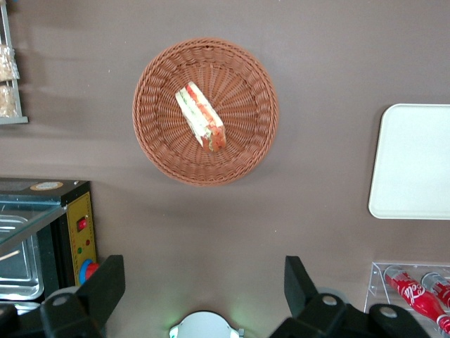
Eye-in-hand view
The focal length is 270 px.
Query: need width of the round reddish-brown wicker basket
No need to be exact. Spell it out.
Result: Twenty-nine centimetres
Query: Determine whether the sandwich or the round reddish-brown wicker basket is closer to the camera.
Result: The sandwich
